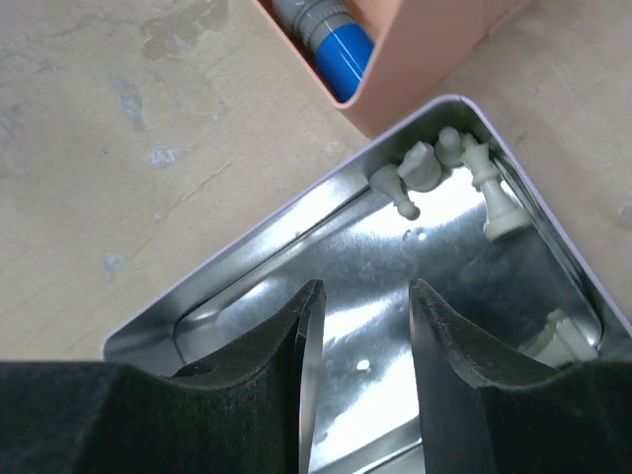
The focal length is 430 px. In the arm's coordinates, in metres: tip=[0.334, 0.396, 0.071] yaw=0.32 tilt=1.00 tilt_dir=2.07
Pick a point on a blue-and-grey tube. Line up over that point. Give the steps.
Blue-and-grey tube: pixel (317, 20)
Where the gripper would land: (398, 284)
Gap right in the picture ≈ -0.027 m
Gap up in the picture ≈ 0.115 m
Picture right, in the arm's axes = (cos(yaw), sin(yaw)) = (cos(0.32), sin(0.32)) = (0.949, 0.315)
Picture up, in the arm's axes = (-sin(yaw), cos(yaw)) = (-0.315, 0.949)
Move = gap right * picture right + gap up * picture up = -0.027 * (0.949, 0.315) + 0.115 * (-0.315, 0.949) = (-0.062, 0.101) m
Target = tip + move = (0.334, 0.396) + (-0.062, 0.101) = (0.272, 0.497) m
Distance to move = sqrt((-0.062)^2 + 0.101^2) = 0.119 m
Already lined up (within 0.02 m)? 0.119 >= 0.02, so no
